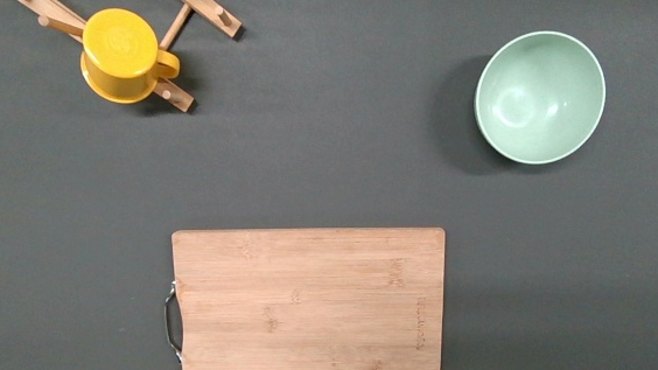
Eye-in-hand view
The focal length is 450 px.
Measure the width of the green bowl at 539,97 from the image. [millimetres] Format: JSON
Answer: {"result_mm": 133}
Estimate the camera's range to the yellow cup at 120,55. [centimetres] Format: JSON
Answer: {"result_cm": 42.5}
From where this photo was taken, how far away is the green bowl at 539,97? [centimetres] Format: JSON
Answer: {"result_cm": 51.0}
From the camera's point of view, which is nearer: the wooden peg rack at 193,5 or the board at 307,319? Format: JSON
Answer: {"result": "wooden peg rack"}
